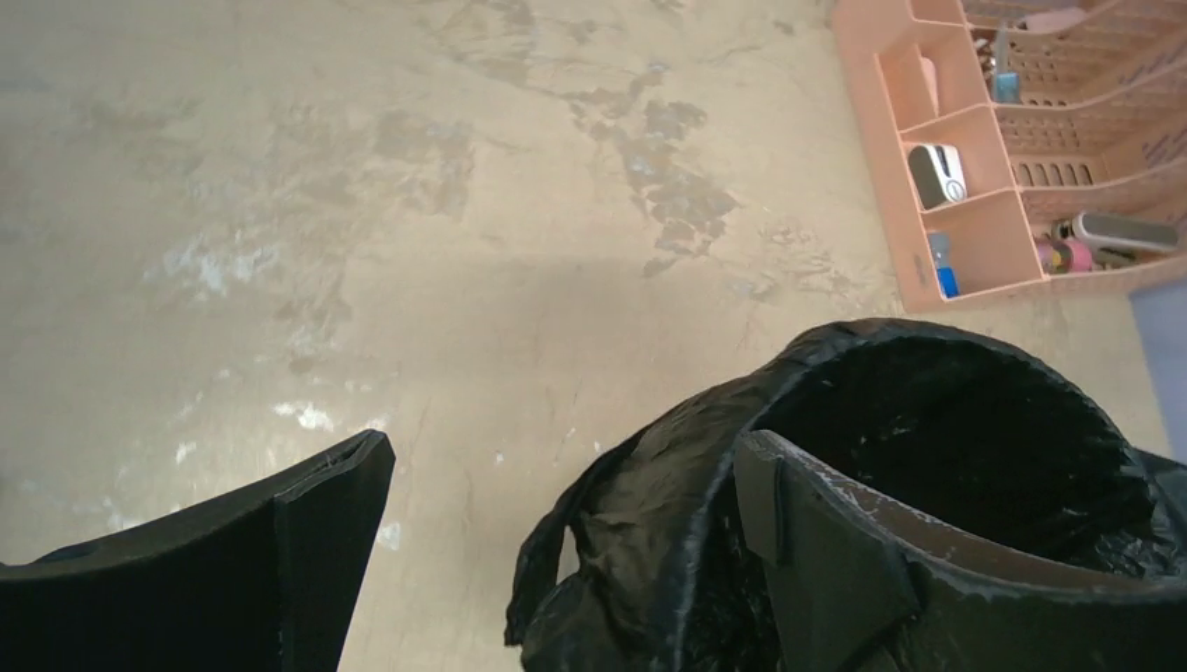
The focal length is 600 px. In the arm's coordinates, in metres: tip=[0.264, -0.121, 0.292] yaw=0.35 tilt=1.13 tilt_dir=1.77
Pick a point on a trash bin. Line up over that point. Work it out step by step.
Trash bin: pixel (904, 413)
Spot straight below the gripper: (465, 486)
Offset right in the image ≈ 0.178 m
Offset up in the image ≈ 0.027 m
Image right, in the arm's axes = (cos(yaw), sin(yaw)) = (cos(0.35), sin(0.35)) = (0.939, 0.343)
Image up, in the arm's axes = (-sin(yaw), cos(yaw)) = (-0.343, 0.939)
Move = offset right × image right + offset up × image up = 0.178 × (0.939, 0.343) + 0.027 × (-0.343, 0.939) = (0.158, 0.086) m
New position = tip + move = (0.264, -0.121) + (0.158, 0.086) = (0.422, -0.035) m
Length of the move = √(0.158² + 0.086²) = 0.180 m
Lined up before moving (within 0.02 m)? 0.180 ≥ 0.02, so no
